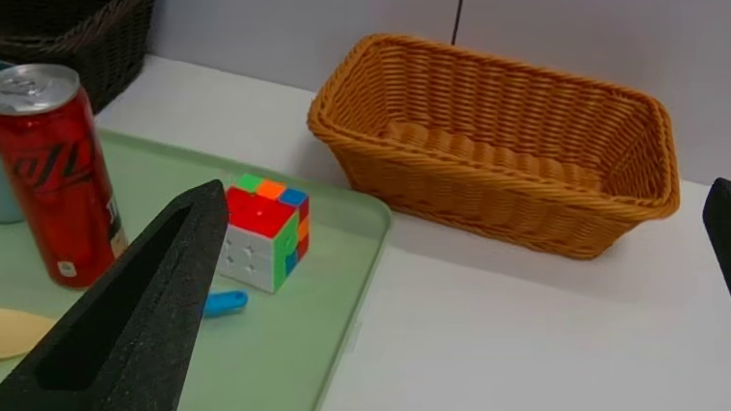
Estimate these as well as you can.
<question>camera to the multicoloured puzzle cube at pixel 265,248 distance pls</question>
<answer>42.9 centimetres.</answer>
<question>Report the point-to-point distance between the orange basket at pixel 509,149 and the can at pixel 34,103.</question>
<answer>41.6 centimetres.</answer>
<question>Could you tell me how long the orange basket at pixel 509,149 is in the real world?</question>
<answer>29.0 centimetres.</answer>
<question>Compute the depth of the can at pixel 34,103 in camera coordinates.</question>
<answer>35.0 centimetres.</answer>
